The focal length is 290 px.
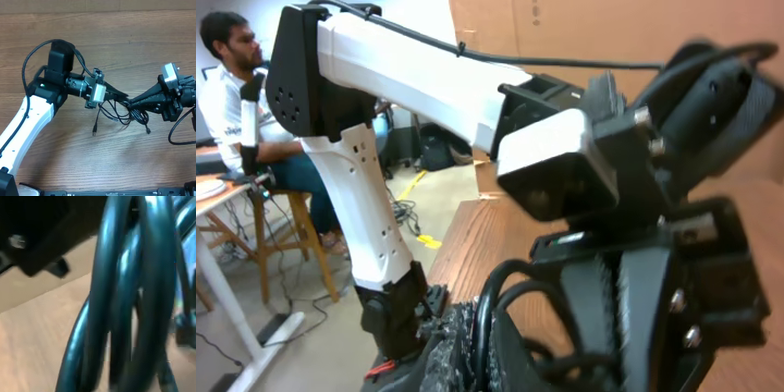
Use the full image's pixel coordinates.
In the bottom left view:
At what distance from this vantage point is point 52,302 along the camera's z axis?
0.820 metres

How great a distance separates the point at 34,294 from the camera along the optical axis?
88.4 cm

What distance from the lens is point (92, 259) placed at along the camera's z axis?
910 millimetres

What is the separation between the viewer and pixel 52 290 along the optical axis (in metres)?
0.898

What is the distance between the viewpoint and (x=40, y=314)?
2.568 ft

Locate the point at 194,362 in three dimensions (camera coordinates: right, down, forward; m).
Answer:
(0.158, 0.114, 0.491)

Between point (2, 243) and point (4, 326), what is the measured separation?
2.283ft

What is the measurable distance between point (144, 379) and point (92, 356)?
13 millimetres

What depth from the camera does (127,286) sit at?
67 mm

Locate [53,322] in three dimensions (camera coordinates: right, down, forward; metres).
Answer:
(-0.117, 0.075, 0.726)

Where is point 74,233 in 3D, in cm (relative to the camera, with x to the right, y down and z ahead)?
(-0.8, -2.1, 9.9)

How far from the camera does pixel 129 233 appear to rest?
0.224 ft

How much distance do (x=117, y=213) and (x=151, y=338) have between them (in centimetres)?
2.9

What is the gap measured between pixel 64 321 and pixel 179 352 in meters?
0.301

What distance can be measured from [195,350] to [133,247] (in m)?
0.487

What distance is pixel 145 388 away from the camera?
6.4 centimetres

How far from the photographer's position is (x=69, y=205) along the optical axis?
9.1 centimetres

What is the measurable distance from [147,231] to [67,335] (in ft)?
2.020
